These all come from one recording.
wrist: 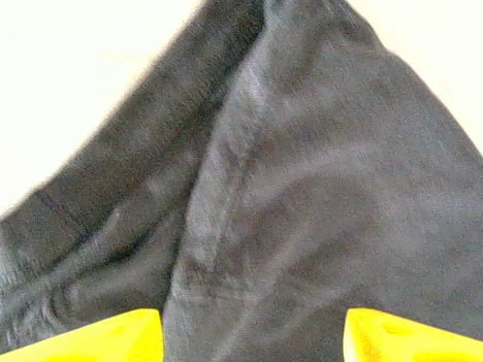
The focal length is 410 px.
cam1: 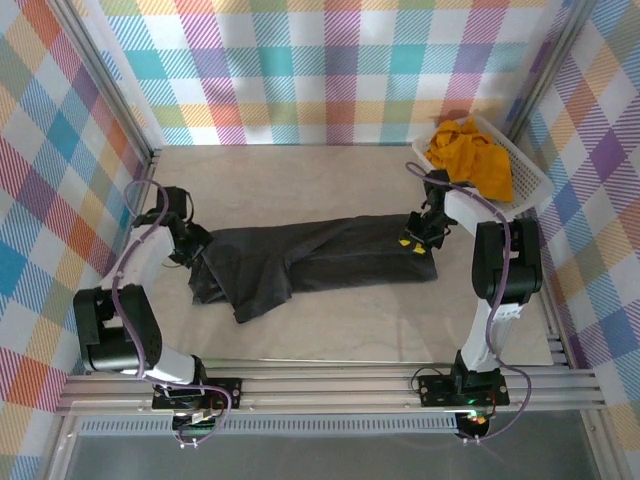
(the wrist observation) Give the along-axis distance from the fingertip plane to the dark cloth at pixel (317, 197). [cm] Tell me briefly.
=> 9.6 centimeters along the approach axis.
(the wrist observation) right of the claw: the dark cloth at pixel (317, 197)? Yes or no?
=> Yes.
